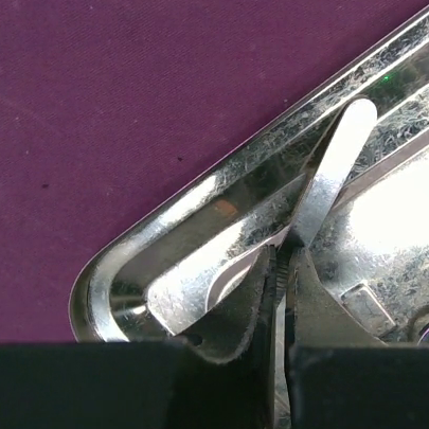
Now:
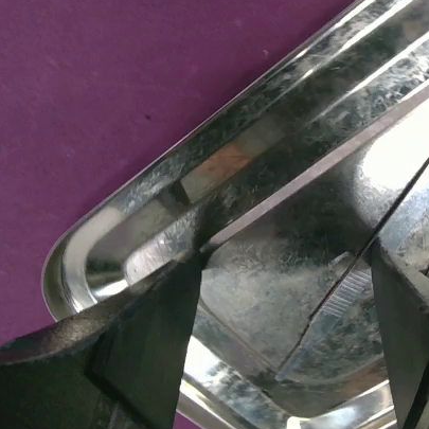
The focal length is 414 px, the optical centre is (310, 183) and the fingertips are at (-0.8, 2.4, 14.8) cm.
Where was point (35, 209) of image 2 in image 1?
[74, 243]
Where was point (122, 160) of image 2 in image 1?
[154, 197]
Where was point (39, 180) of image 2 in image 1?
[80, 216]
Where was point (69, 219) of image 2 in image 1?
[101, 246]
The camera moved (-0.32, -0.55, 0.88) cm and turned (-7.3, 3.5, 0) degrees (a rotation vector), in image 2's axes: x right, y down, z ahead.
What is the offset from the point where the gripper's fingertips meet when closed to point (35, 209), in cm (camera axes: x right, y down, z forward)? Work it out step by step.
In image 1: (74, 243)
Lens distortion: small
With the camera's turn undone = (74, 243) rotated by (7.3, -3.5, 0) degrees = (42, 191)
Shift in y = 191 - 209 = -18 px
Pixels from centre = 191 - 183 = 8 px
Depth = (focal length · move down - pixels from centre · move ahead) / shift = (414 · (-0.55) - 8 · 0.88) / (-18) = (-227.7 - 7.04) / (-18) = -234.74 / (-18) = 13.0 cm
Right of the camera = (x - centre x) · depth / focal length = (35 - 310) · 13.0 / 414 = -8.6 cm
Down from the camera = (y - centre y) · depth / focal length = (209 - 183) · 13.0 / 414 = 0.8 cm
From the fingertips = (right, down, depth) - fingertips = (-8.6, 0.8, 13.0) - (-0.8, 2.4, 14.8) = (-7.8, -1.6, -1.8) cm
Between the fingers? no
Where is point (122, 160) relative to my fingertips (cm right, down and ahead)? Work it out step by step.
In image 1: (154, 197)
Lens distortion: small
With the camera's turn undone = (154, 197) rotated by (7.3, -3.5, 0) degrees = (124, 144)
Shift in y = 144 - 160 = -16 px
Pixels from centre = 144 - 183 = -39 px
Depth = (focal length · move down - pixels from centre · move ahead) / shift = (414 · (-0.55) - (-39) · 0.88) / (-16) = (-227.7 - (-34.32)) / (-16) = -193.38 / (-16) = 12.1 cm
Right of the camera = (x - centre x) · depth / focal length = (122 - 310) · 12.1 / 414 = -5.5 cm
Down from the camera = (y - centre y) · depth / focal length = (160 - 183) · 12.1 / 414 = -0.7 cm
From the fingertips = (right, down, depth) - fingertips = (-5.5, -0.7, 12.1) - (-0.8, 2.4, 14.8) = (-4.7, -3.1, -2.7) cm
Between the fingers? no
